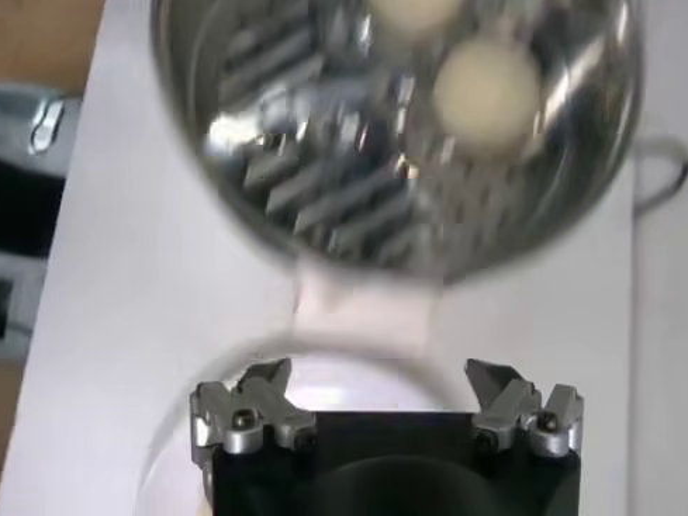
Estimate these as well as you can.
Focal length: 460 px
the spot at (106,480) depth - 16 inches
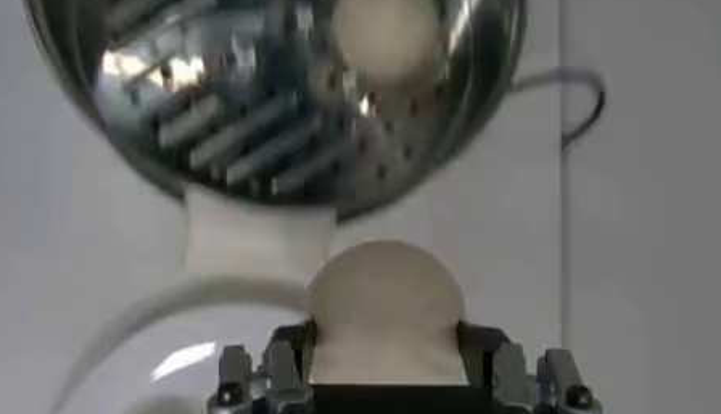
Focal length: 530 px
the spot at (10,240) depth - 18 inches
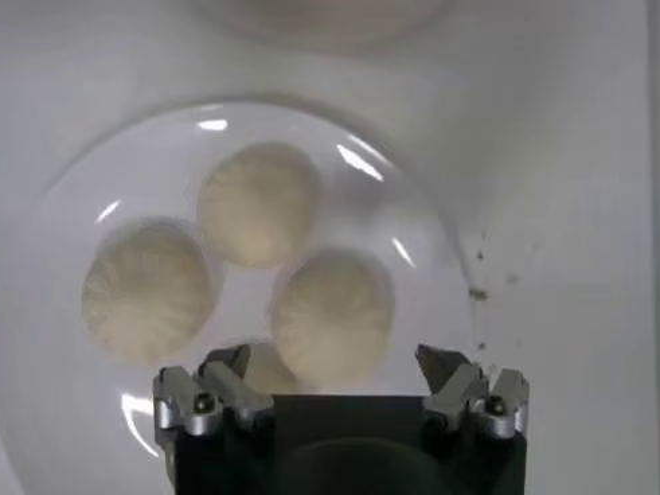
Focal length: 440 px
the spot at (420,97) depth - 13 inches
